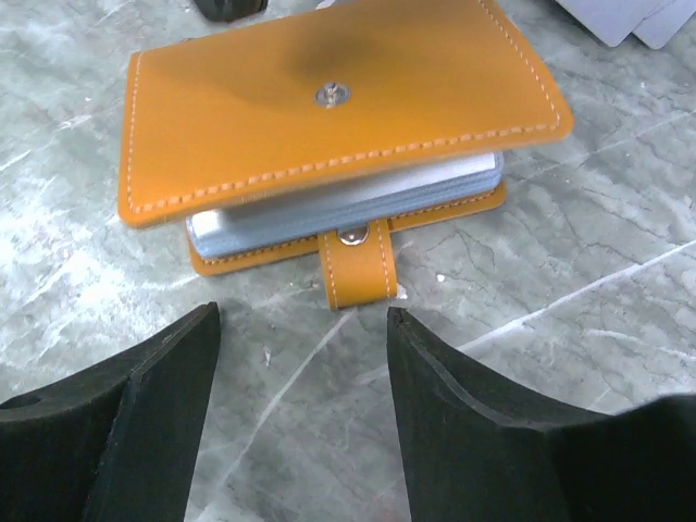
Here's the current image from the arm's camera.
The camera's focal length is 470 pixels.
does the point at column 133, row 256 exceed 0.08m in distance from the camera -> yes
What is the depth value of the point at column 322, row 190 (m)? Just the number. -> 0.136
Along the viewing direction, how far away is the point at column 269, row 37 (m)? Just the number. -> 0.129
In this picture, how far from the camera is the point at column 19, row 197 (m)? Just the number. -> 0.152
